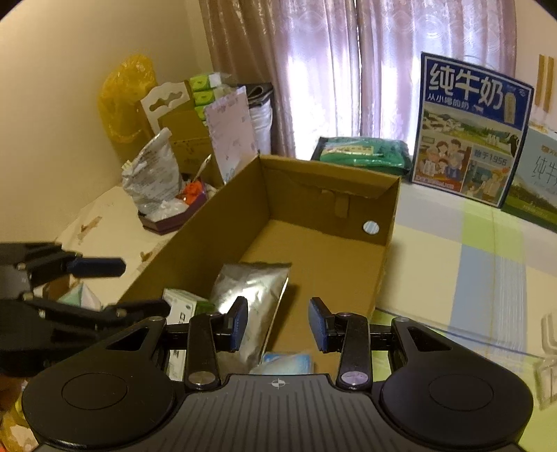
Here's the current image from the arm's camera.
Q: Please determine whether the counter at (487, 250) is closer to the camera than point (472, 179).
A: yes
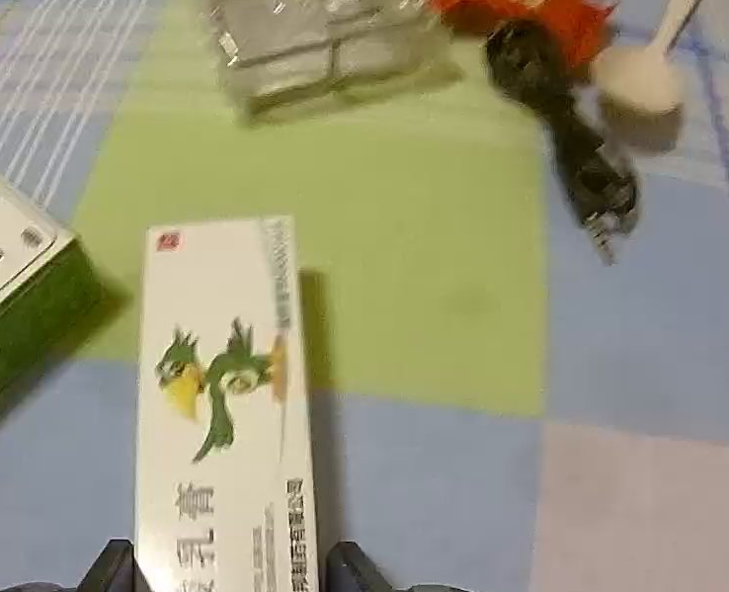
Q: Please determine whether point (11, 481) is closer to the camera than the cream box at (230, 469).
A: no
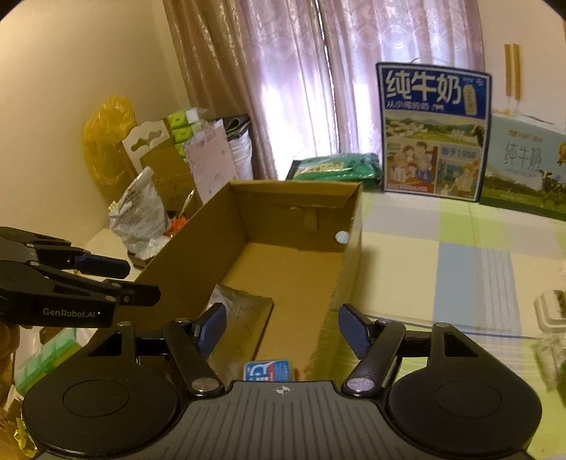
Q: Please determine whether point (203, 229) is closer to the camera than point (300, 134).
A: yes
